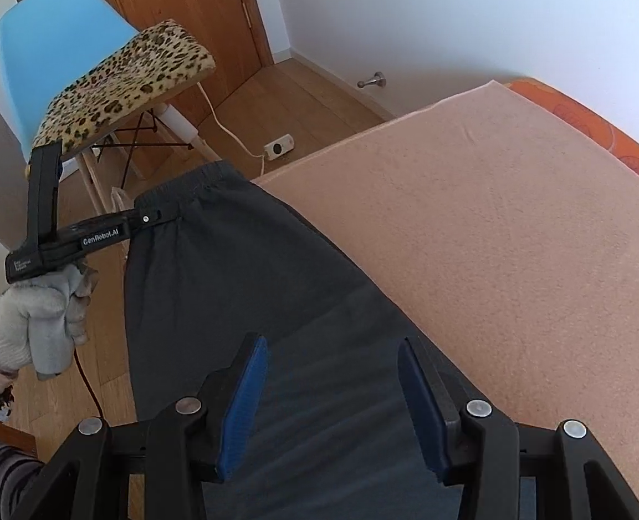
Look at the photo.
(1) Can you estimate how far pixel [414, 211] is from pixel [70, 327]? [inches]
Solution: Around 13.2 inches
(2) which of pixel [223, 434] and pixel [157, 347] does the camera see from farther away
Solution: Pixel [157, 347]
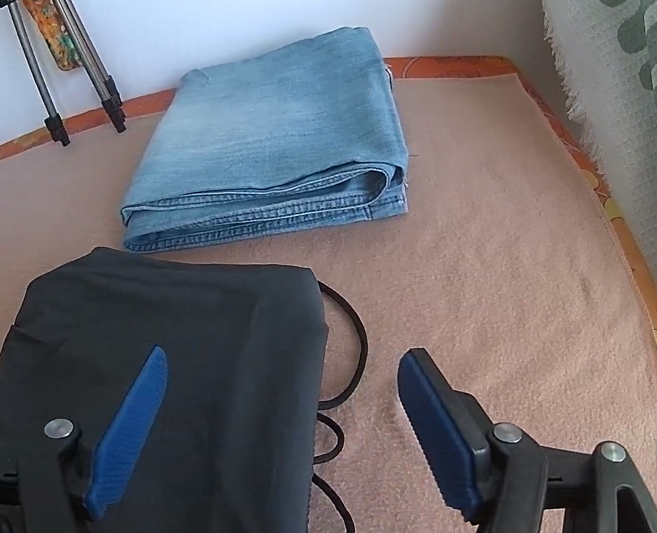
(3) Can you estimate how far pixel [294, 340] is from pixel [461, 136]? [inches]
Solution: Around 11.1 inches
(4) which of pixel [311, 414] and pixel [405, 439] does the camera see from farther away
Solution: Pixel [405, 439]
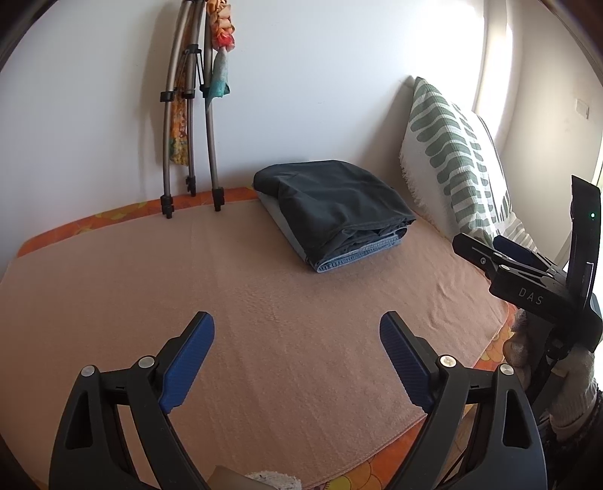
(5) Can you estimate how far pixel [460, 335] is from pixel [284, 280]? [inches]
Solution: Around 11.8 inches
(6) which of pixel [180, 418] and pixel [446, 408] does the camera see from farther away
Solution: Pixel [180, 418]
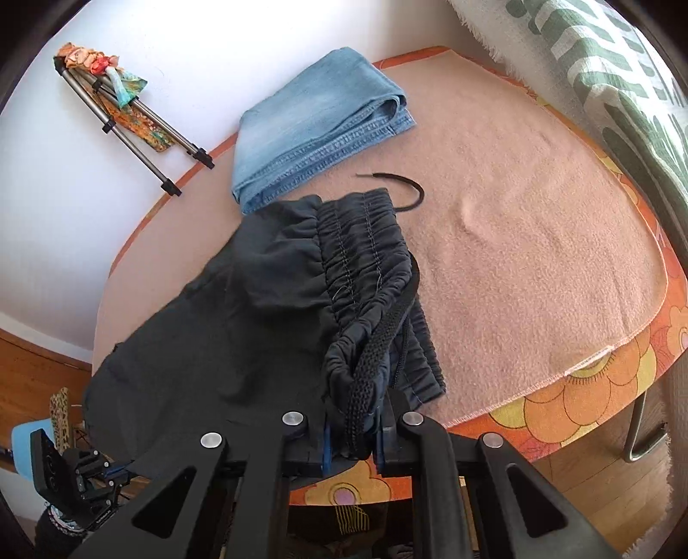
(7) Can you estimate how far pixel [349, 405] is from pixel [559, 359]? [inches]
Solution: Around 6.1 inches
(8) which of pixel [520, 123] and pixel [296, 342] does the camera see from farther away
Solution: Pixel [520, 123]
